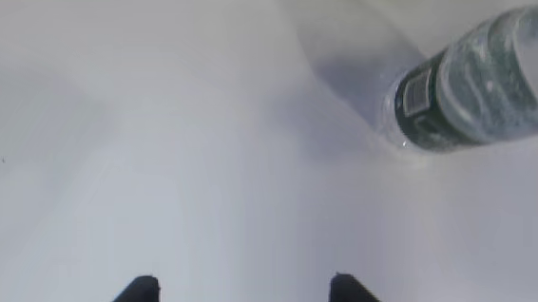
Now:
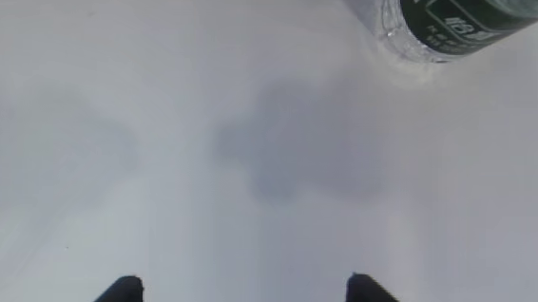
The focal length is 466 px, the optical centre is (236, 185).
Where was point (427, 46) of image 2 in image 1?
[417, 146]
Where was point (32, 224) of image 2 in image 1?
[88, 289]
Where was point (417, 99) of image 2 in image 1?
[412, 183]
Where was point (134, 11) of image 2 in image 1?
[173, 113]
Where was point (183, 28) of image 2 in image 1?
[213, 126]
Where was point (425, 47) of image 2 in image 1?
[416, 146]
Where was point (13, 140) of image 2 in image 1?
[74, 219]
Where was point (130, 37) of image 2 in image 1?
[170, 134]
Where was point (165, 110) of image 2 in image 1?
[198, 194]
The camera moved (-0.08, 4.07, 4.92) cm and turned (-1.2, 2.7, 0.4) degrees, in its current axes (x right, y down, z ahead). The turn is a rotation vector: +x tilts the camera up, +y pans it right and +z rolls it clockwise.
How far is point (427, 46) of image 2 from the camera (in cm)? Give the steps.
In image 1: (417, 146)
Lens distortion: small
With the camera's turn undone = (417, 146) rotated by (1.2, -2.7, -0.4) degrees = (392, 136)
Shift in y = 136 - 46 = 90 px
Pixels from centre = 136 - 185 = -49 px
Depth = (focal length * move down - pixels from centre * move ahead) / shift = (466 * 4.07 - (-49) * 4.92) / 90 = (1896.62 - (-241.08)) / 90 = 2137.7 / 90 = 23.8 cm
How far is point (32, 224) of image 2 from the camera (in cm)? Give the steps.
In image 1: (88, 289)
Lens distortion: small
With the camera's turn undone = (88, 289) rotated by (1.2, -2.7, -0.4) degrees = (65, 282)
Shift in y = 282 - 224 = 58 px
Pixels from centre = 282 - 185 = 97 px
Depth = (focal length * move down - pixels from centre * move ahead) / shift = (466 * 4.07 - 97 * 4.92) / 58 = (1896.62 - 477.24) / 58 = 1419.38 / 58 = 24.5 cm
